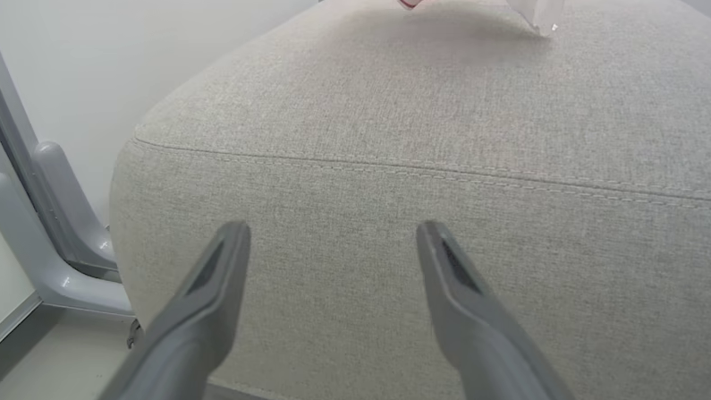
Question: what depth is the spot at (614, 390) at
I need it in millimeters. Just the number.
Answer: 245

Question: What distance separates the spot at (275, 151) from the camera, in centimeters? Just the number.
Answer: 27.9

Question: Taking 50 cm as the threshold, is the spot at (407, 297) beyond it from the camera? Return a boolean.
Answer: false

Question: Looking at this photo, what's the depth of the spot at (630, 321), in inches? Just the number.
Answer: 8.9

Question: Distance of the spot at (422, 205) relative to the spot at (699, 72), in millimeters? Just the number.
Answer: 206

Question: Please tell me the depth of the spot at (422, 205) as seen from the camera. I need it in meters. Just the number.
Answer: 0.245

